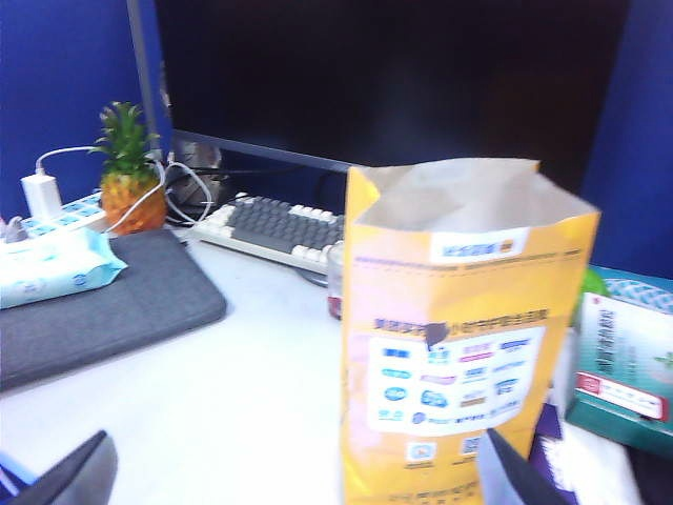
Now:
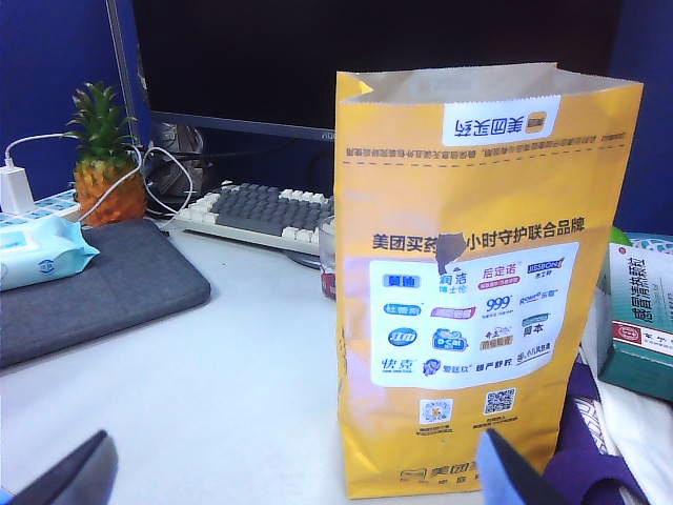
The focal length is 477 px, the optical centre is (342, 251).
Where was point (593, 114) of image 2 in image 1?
[556, 237]
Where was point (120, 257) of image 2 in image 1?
[144, 270]
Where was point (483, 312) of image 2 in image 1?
[462, 380]
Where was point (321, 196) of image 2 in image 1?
[329, 214]
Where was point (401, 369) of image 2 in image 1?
[393, 418]
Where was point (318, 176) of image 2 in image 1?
[327, 192]
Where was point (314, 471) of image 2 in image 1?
[317, 487]
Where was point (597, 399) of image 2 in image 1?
[561, 438]
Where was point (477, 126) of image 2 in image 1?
[460, 250]
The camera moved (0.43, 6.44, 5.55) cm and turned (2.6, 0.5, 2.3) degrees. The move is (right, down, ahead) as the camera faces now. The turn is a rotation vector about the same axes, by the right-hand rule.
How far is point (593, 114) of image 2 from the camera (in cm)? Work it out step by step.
Same point in image 1: (556, 237)
Lens distortion: small
Corrected for the turn = (556, 237) rotated by (-2.6, -0.5, -2.3) degrees = (551, 250)
Parallax in y = 250 - 114 = 136 px
Pixels from centre = 250 - 251 = -1 px
Depth = (focal length · move down - pixels from centre · move ahead) / parallax = (477 · 6.44 - (-1) · 5.55) / 136 = (3071.88 - (-5.55)) / 136 = 3077.43 / 136 = 22.6 cm
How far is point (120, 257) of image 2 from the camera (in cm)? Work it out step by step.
Same point in image 1: (144, 270)
Lens distortion: small
Corrected for the turn = (144, 270) rotated by (-2.6, -0.5, -2.3) degrees = (140, 300)
Parallax in y = 300 - 257 = 43 px
Pixels from centre = 300 - 251 = 49 px
Depth = (focal length · move down - pixels from centre · move ahead) / parallax = (477 · 6.44 - 49 · 5.55) / 43 = (3071.88 - 271.95) / 43 = 2799.93 / 43 = 65.1 cm
